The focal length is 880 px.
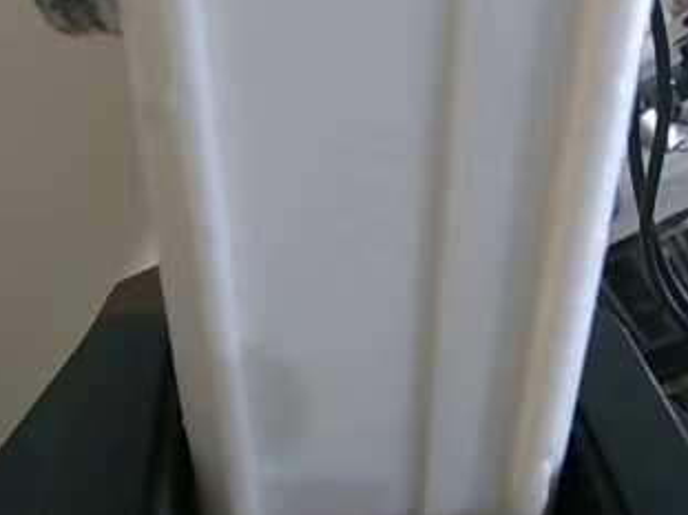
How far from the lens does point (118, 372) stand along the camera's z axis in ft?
0.22

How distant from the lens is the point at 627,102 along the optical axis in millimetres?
58

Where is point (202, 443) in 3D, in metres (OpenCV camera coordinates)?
(-0.010, 0.013, 0.063)

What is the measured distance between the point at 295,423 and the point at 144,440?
0.01m

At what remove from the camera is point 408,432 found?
62 mm

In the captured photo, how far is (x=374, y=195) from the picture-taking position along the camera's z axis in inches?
2.26

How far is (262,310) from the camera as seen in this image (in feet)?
0.19

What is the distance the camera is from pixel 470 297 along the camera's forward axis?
2.34 inches

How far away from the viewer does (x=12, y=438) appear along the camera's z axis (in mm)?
62

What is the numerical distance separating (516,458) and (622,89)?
2.6 cm

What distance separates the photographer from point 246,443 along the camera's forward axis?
0.203 feet

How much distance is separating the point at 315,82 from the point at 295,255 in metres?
0.01

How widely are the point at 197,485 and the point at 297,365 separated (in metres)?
0.01

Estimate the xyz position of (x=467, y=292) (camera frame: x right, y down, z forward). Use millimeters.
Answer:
(8, 2, 59)

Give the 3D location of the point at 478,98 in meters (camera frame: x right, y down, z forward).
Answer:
(0.009, -0.010, 0.057)

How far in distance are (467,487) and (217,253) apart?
25 millimetres

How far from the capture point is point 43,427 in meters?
0.06
